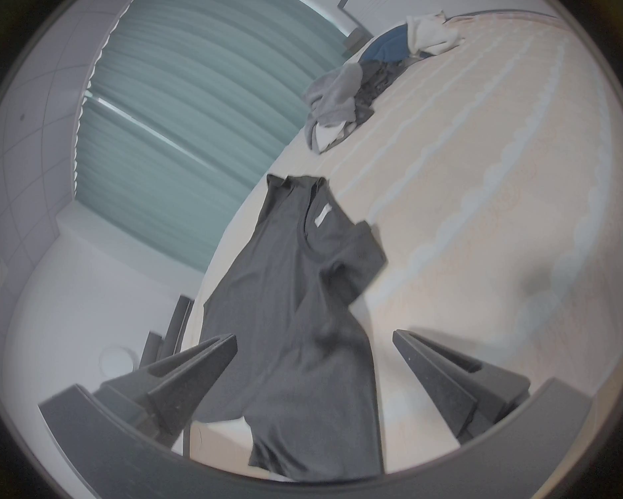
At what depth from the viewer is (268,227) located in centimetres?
39.2

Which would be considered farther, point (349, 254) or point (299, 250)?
point (299, 250)

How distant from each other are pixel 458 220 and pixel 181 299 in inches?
107.45

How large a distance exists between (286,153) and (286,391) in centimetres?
100.0

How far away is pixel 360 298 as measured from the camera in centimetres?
13.4

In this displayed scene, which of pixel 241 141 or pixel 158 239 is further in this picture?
pixel 158 239

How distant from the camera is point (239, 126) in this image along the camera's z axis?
1237mm

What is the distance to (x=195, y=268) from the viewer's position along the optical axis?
2.305m

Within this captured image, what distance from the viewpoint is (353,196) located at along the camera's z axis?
0.688 feet

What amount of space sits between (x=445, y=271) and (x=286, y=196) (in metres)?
0.357

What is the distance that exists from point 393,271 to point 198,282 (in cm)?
280.5

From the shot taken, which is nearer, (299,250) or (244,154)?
(299,250)

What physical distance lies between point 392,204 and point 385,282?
0.078 m

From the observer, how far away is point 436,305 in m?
0.088

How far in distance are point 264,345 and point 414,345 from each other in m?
0.184

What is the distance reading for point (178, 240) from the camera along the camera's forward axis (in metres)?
1.929

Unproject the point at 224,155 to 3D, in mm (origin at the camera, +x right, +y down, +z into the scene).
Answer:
(-815, -886, 1383)

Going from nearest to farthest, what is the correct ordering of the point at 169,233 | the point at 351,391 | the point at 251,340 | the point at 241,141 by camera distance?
the point at 351,391
the point at 251,340
the point at 241,141
the point at 169,233

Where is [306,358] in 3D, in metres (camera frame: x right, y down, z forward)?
(-0.005, 0.096, 0.136)

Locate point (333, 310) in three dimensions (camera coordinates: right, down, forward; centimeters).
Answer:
(1.7, 4.9, 13.4)

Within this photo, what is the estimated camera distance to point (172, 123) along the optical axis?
1.057m

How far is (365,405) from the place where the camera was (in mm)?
82

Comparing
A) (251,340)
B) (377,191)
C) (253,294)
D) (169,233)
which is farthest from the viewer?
(169,233)
